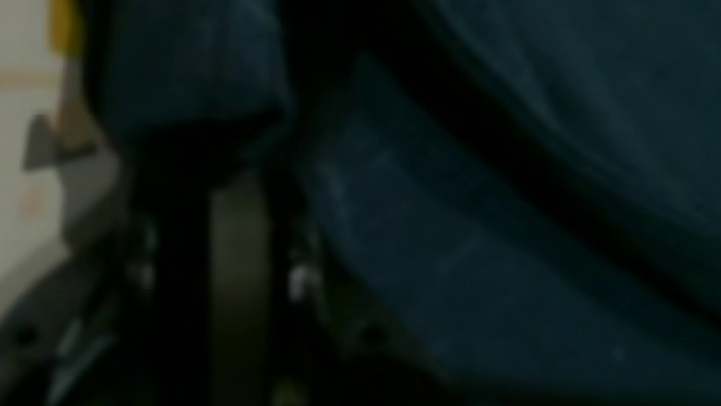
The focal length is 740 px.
Of pixel x=462, y=183 and pixel x=112, y=98, nearest the camera position is pixel x=112, y=98.
Pixel x=318, y=91 and pixel x=265, y=185 differ in depth, and the closer of them is pixel x=265, y=185.
The z-distance from the camera to pixel x=216, y=233 is 9.7 cm.
Pixel x=19, y=85 is at a depth of 10.1 cm.
The 3D distance between pixel x=462, y=183 and pixel x=265, y=185 comes to 6.0 cm.
